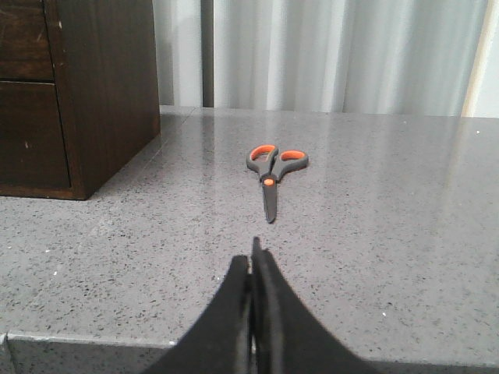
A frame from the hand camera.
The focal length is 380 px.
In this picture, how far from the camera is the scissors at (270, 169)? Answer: 46.7 centimeters from the camera.
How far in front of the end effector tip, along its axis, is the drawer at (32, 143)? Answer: About 24.6 centimeters.
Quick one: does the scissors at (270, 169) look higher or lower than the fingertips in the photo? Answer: The scissors at (270, 169) is higher in the photo.
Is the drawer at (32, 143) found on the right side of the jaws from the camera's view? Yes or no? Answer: no
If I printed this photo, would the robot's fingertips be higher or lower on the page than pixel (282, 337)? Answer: The robot's fingertips are higher in the photo.
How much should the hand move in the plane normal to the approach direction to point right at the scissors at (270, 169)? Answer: Go 2.3 centimeters right and 8.3 centimeters down.
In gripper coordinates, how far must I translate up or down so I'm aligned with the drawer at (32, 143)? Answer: Move the gripper 2.5 centimeters down.
